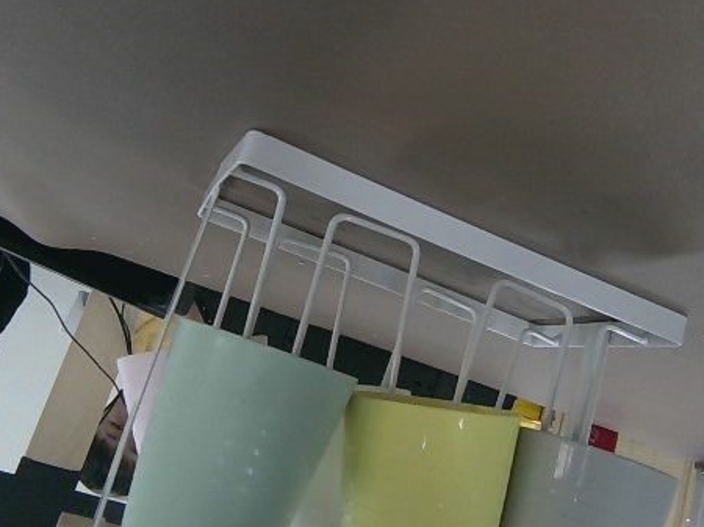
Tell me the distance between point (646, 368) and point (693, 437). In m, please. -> 0.315 m.
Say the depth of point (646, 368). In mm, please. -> 487 mm.
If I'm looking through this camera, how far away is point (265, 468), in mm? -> 257 mm.
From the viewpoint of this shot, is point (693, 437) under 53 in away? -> Yep.
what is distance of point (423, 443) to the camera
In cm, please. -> 27.5 cm.
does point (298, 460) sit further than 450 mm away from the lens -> Nope.
